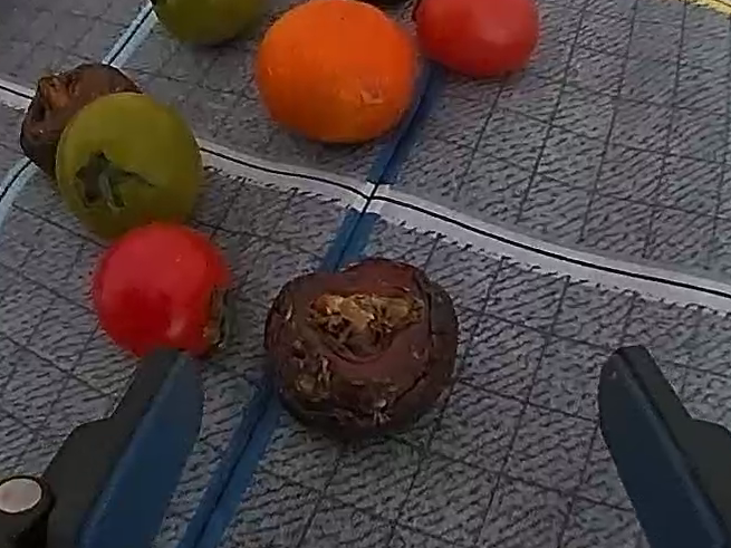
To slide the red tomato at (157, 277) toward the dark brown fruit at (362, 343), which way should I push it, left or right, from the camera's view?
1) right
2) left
1
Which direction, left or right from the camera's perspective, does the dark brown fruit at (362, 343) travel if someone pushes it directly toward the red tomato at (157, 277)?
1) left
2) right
1
